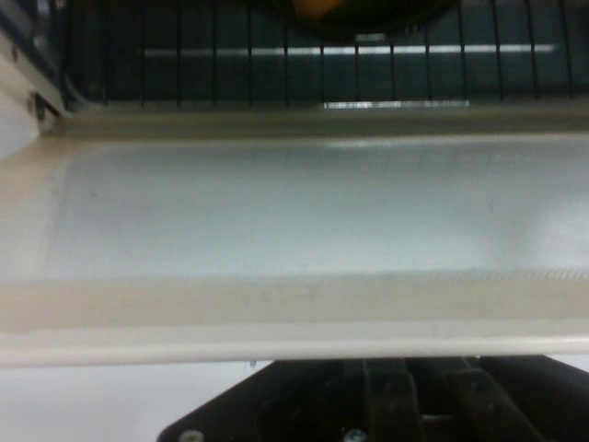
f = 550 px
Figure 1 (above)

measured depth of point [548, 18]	38.0 centimetres
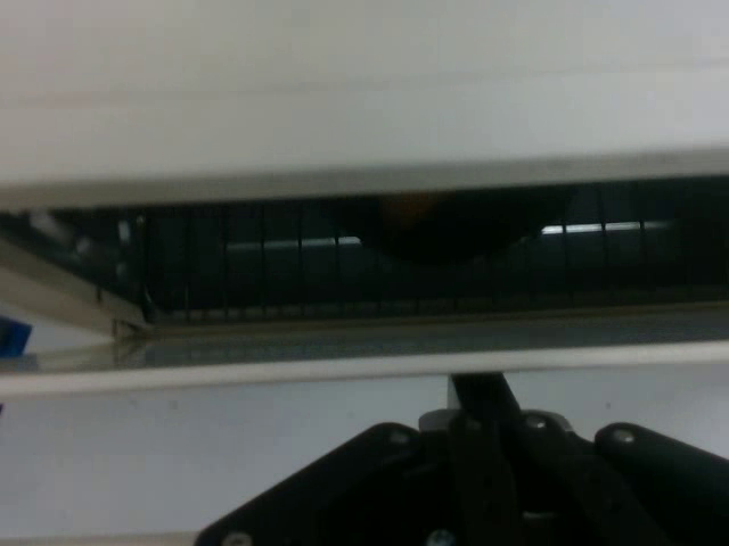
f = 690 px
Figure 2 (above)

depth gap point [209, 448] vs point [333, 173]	27.6 centimetres
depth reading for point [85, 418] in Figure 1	34.2 centimetres
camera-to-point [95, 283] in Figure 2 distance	32.4 centimetres
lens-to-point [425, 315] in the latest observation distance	41.1 centimetres
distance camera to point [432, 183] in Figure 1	38.2 centimetres
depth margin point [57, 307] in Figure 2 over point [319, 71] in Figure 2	15.0 centimetres
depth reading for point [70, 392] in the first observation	34.6 centimetres
